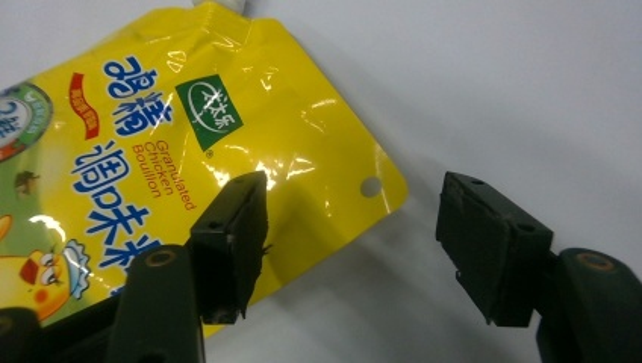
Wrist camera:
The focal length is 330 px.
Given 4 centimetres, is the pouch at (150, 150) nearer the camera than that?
no

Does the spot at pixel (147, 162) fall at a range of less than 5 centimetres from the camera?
no

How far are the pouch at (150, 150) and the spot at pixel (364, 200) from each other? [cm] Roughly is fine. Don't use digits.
seven centimetres

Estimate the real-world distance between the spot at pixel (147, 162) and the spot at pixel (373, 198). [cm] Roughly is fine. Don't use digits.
eight centimetres

